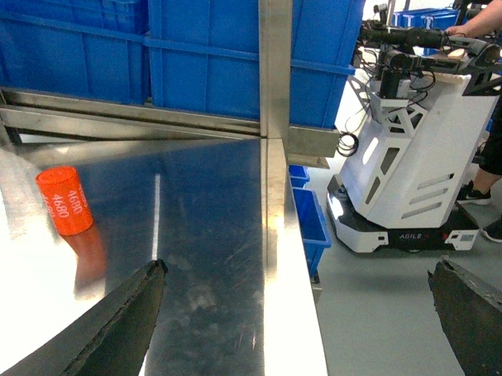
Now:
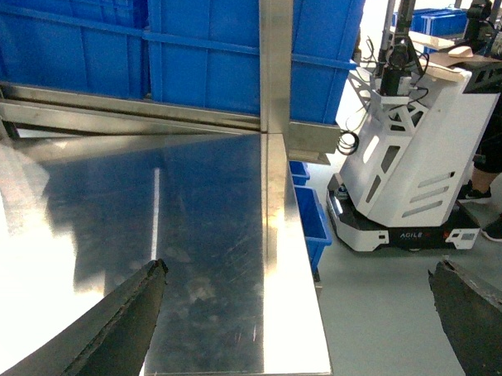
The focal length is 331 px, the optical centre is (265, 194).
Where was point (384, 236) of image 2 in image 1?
[384, 238]
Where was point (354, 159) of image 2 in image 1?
[354, 161]
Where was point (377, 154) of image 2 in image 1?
[377, 155]
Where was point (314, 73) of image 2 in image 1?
[313, 79]
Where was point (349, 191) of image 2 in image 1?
[349, 192]
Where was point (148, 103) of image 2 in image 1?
[149, 108]
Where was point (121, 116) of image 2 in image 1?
[122, 122]
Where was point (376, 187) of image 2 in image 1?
[376, 188]
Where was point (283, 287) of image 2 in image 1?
[282, 295]
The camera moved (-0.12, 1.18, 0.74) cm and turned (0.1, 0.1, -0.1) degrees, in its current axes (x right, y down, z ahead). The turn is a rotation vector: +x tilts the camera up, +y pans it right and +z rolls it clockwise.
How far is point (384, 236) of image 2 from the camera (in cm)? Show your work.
Match in image 1: (384, 238)
Lens distortion: small
With the camera's turn undone = (384, 238) rotated by (-0.1, -0.1, 0.1) degrees = (383, 239)
Disparity in y = 239 - 236 = 3 px, too small to triangulate
Depth ≈ 151.2 cm
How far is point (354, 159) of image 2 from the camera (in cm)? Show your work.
Match in image 1: (354, 161)
Lens distortion: small
With the camera's turn undone = (354, 161) rotated by (-0.1, -0.1, 0.1) degrees = (353, 162)
Disparity in y = 162 - 159 = 3 px, too small to triangulate
Depth ≈ 166.8 cm
